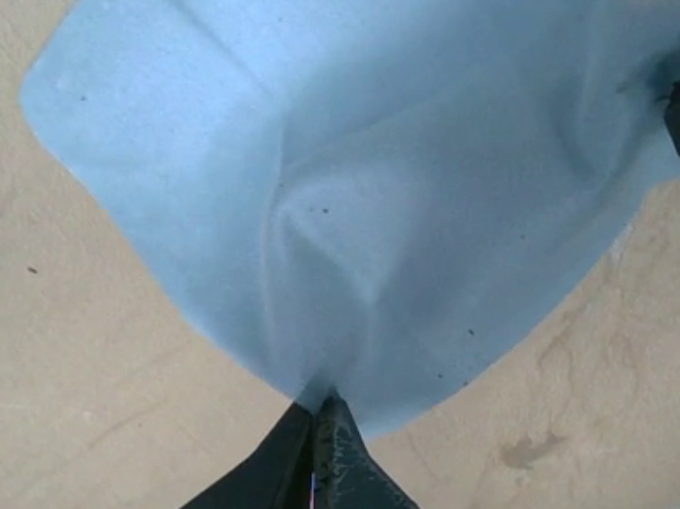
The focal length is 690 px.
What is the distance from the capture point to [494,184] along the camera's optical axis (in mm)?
127

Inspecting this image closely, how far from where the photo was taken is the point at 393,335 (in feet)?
0.450

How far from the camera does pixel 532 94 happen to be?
12.5 cm

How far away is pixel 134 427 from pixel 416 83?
0.495 feet

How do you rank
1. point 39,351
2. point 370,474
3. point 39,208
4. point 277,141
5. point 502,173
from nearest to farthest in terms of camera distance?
point 370,474, point 502,173, point 277,141, point 39,208, point 39,351

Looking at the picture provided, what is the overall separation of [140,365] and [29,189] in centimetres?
6.3

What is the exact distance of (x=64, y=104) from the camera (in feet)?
0.532

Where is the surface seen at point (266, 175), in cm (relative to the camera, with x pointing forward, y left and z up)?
(15.7, 1.6, 1.8)

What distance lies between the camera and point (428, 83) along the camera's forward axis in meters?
0.138

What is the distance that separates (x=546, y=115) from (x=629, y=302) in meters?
0.091

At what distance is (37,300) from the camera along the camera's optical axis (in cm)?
19.6

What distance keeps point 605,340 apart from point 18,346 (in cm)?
17.5

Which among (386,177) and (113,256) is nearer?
(386,177)

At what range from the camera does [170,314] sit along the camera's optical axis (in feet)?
0.647

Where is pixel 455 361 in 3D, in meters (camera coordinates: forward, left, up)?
(0.141, -0.024, -0.022)

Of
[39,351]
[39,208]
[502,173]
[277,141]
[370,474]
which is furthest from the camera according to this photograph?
[39,351]

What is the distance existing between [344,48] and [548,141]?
49 millimetres

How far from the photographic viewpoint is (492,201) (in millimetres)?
128

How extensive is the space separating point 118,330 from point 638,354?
15.5cm

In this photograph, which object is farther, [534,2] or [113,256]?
[113,256]

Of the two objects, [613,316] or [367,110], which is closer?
[367,110]

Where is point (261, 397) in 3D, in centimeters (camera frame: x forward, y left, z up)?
(21.6, 2.5, -4.5)

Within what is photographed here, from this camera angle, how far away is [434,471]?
0.235 m
